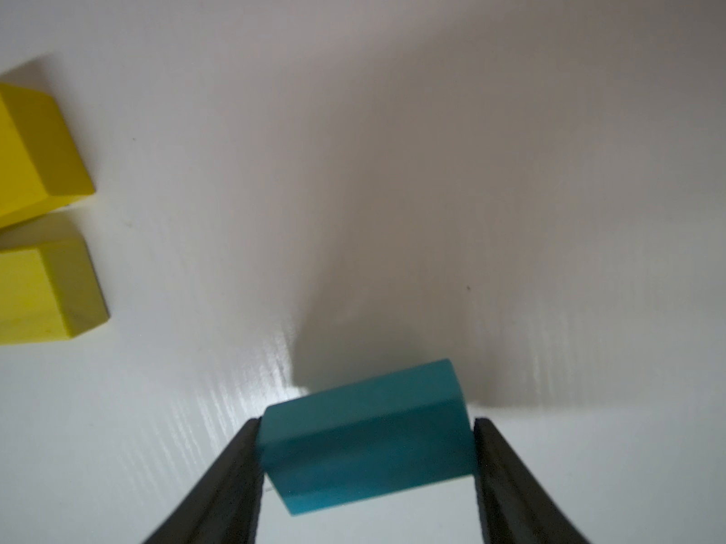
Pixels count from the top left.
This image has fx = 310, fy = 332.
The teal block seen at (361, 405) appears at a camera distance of 0.087 m.
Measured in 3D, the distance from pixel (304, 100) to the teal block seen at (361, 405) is 0.084 m.
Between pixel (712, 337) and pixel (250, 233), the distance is 0.151 m.
